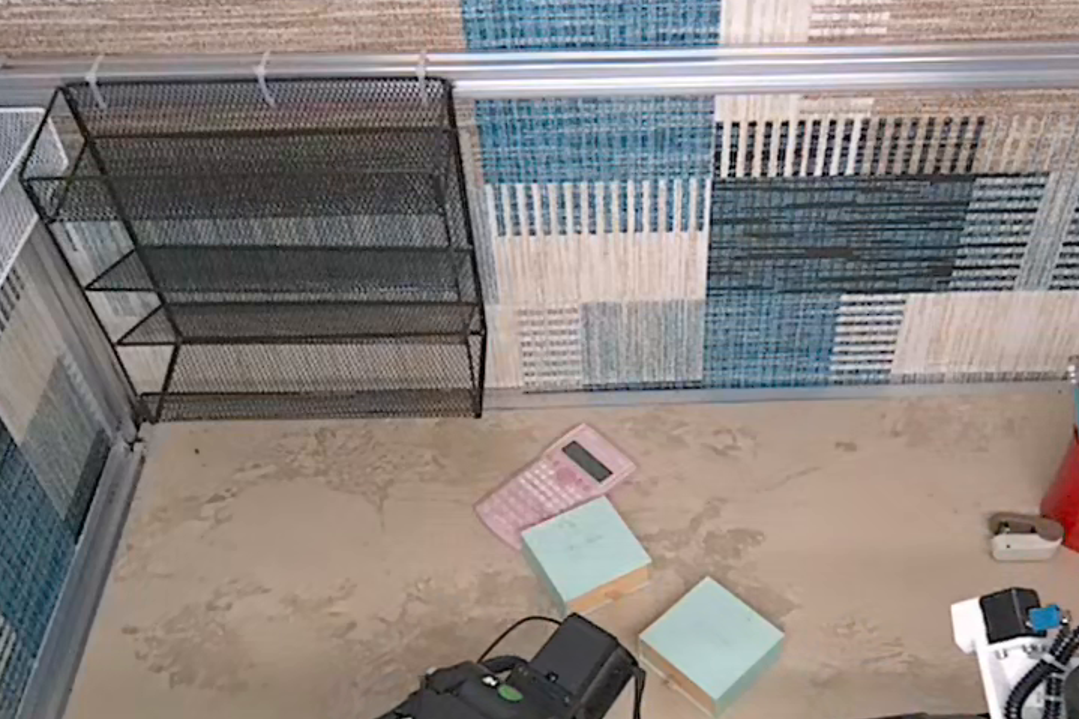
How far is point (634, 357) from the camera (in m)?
1.24
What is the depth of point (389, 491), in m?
1.16
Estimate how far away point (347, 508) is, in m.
1.15
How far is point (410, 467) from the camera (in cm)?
117.5
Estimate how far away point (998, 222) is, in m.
1.12
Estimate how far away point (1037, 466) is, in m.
1.17
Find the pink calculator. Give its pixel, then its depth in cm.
(577, 469), 114.6 cm
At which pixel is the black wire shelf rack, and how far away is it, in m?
(234, 243), 1.119 m
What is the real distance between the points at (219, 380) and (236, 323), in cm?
9.6
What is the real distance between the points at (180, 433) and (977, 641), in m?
0.88
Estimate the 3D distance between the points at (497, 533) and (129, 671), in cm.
35.7
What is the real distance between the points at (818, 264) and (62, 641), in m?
0.83
